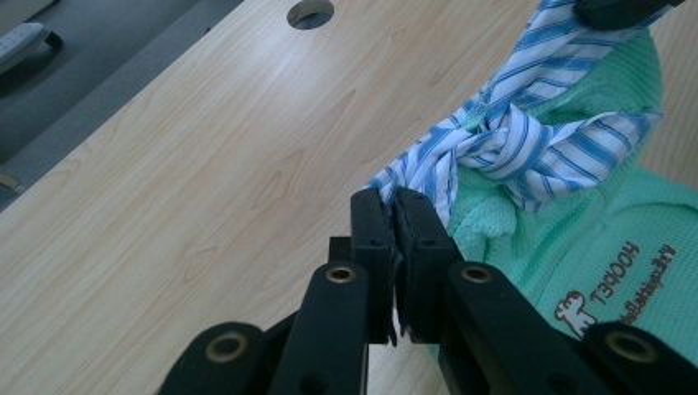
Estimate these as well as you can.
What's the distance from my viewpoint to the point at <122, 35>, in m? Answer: 1.305 metres
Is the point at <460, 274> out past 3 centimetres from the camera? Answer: yes
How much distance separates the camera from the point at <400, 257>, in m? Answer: 0.085 metres
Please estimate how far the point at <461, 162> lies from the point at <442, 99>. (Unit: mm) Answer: 203 millimetres
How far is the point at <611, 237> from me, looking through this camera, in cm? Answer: 21.4 centimetres
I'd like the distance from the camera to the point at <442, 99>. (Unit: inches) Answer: 11.3 inches
